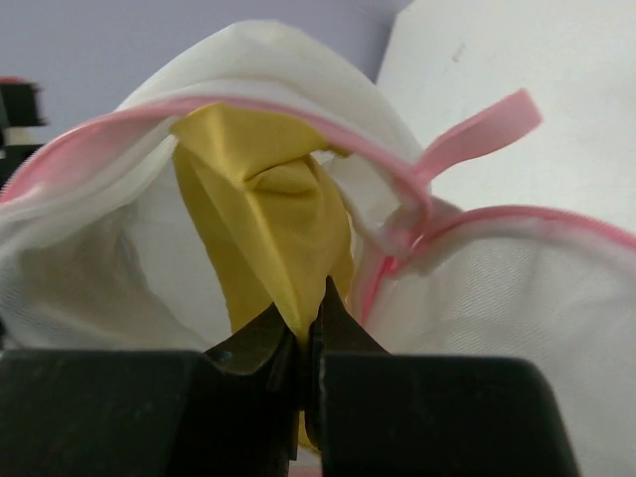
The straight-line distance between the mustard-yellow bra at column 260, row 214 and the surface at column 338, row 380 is 0.078 meters.
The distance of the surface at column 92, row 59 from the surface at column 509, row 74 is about 0.607 meters.
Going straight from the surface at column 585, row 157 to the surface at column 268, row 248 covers 0.283 meters.
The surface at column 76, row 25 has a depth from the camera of 0.598 meters.
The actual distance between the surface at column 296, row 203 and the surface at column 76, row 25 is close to 0.691 meters.
